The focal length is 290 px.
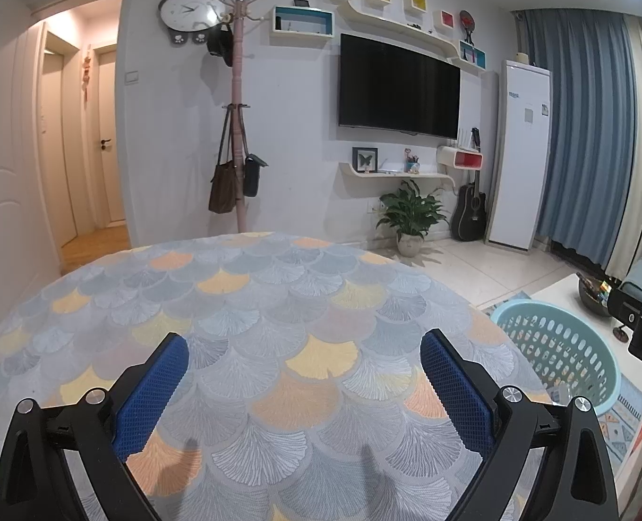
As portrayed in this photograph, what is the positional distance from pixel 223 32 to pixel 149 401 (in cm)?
163.8

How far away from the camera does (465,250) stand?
7.339 feet

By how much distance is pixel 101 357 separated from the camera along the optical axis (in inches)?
7.42

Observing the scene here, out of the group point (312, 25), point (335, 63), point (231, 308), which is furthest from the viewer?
point (335, 63)

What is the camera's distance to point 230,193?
1.371 metres

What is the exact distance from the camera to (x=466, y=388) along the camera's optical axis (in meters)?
0.072

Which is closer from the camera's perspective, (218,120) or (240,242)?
(240,242)

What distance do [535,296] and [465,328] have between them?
955 millimetres

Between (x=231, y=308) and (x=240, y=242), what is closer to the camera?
(x=231, y=308)

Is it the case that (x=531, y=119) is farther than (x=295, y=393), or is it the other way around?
(x=531, y=119)

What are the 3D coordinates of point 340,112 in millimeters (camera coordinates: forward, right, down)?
(1621, 128, -911)

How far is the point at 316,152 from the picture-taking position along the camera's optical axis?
1735 mm

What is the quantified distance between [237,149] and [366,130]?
0.918 meters

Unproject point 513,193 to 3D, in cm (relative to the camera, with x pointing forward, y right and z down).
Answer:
(211.0, 170.8, -57.8)

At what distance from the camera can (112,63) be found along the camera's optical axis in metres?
1.913

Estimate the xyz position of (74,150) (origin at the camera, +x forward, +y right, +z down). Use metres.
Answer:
(2.007, -2.513, -1.126)

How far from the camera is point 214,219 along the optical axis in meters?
1.671

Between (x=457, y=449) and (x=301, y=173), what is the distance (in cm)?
175.9

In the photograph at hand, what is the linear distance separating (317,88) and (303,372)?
176.6 cm

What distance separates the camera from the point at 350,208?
198.9cm

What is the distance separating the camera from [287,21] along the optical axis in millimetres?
1271

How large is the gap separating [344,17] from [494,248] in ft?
7.359

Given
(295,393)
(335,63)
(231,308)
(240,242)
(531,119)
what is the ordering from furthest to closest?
(531,119) > (335,63) > (240,242) > (231,308) > (295,393)
